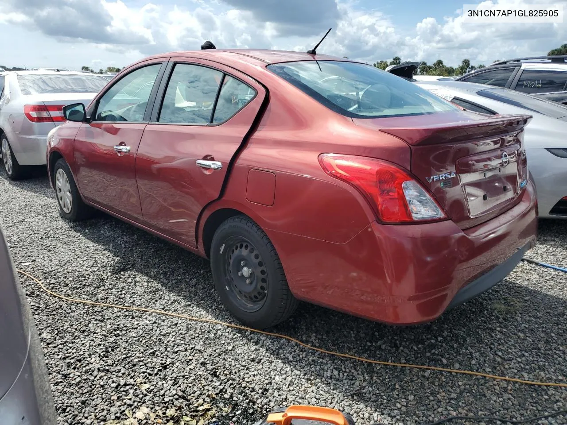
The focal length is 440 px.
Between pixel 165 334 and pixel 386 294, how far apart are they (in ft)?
4.68

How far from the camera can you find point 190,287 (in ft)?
10.7

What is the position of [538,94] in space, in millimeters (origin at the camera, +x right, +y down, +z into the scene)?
(3607, -1661, 6203)

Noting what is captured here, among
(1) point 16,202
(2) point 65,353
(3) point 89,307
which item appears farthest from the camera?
(1) point 16,202

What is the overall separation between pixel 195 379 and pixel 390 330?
1193 millimetres

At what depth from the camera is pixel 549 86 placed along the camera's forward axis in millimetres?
6211

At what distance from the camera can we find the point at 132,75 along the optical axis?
364cm

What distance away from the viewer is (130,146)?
10.9 ft

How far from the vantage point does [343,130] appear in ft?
7.02

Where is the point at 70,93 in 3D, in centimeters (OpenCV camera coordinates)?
(-310, -173, 640)

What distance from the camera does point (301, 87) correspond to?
8.06 ft

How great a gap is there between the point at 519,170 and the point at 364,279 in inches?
50.5

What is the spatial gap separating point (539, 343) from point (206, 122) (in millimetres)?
2400

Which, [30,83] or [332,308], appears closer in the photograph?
[332,308]

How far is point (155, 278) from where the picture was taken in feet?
11.2

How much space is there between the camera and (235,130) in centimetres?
259

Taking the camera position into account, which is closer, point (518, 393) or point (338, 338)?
point (518, 393)

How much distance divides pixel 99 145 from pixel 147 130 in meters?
0.77

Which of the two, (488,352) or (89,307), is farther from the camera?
(89,307)

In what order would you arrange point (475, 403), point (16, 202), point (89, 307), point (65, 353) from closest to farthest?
point (475, 403) < point (65, 353) < point (89, 307) < point (16, 202)

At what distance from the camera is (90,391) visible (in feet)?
7.27

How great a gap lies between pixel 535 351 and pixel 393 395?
932 millimetres

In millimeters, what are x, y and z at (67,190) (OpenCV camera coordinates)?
(-2229, -230, 4523)
